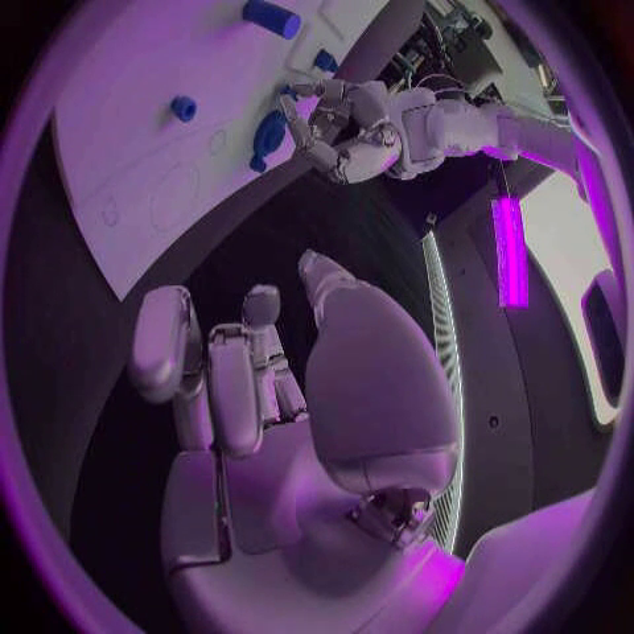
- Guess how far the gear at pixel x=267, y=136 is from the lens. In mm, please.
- 196 millimeters
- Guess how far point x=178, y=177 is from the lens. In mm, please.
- 123 millimeters
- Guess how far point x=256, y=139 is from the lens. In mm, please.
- 188 millimeters
